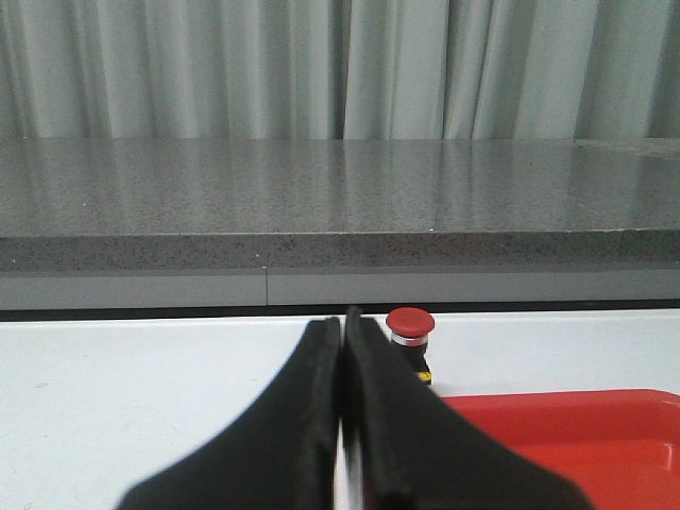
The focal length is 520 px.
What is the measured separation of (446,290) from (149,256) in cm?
32.6

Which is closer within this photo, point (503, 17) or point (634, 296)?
point (634, 296)

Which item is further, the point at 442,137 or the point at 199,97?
the point at 442,137

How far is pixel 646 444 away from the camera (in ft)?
1.274

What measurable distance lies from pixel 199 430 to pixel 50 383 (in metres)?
0.159

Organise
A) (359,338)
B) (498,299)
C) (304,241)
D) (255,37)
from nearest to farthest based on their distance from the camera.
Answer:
(359,338) < (304,241) < (498,299) < (255,37)

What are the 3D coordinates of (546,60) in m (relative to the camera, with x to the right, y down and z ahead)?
(0.450, -0.375, 1.148)

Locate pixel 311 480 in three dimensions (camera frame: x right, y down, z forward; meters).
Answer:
(-0.004, 0.030, 0.064)

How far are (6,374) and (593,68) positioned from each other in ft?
4.069

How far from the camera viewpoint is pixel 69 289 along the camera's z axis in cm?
56.7

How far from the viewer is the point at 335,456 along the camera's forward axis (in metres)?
0.086

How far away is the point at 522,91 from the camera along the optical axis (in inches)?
45.72

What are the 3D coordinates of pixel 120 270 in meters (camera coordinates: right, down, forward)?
(-0.235, 0.042, 0.558)

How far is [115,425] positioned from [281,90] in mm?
831

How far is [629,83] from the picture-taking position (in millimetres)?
1189

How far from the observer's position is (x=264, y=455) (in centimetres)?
6.7

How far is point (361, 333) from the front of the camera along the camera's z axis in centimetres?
11.0

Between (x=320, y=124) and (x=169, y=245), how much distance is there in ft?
2.098

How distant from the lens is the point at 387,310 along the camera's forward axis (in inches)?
23.52

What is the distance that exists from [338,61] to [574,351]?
79.0cm

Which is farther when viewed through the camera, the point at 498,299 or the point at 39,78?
the point at 39,78

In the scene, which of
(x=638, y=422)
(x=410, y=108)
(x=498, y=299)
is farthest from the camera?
(x=410, y=108)

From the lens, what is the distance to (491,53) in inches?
43.84
